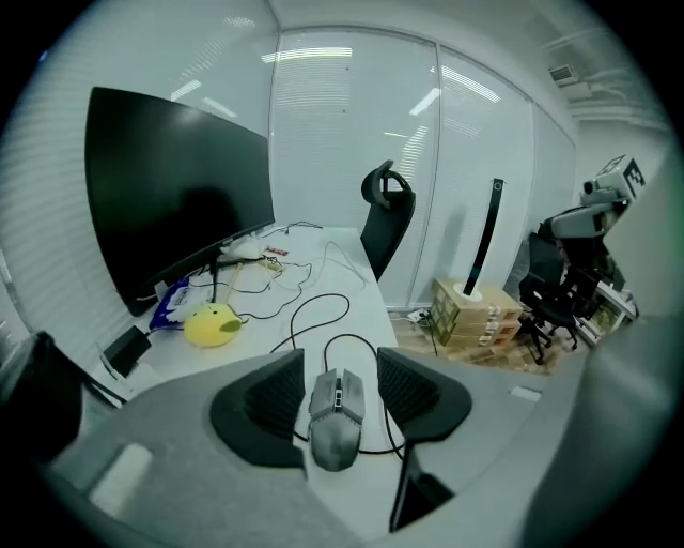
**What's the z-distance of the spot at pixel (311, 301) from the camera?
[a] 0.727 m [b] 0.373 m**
[b] 0.373 m

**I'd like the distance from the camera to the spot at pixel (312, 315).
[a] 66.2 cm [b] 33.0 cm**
[b] 33.0 cm

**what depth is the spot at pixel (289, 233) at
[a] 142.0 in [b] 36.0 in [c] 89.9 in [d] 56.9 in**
[b] 36.0 in

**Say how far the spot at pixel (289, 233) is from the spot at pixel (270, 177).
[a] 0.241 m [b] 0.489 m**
[b] 0.489 m

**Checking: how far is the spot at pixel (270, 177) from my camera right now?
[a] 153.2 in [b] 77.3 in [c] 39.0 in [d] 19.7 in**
[c] 39.0 in

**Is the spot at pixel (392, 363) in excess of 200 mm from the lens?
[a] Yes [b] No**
[b] No

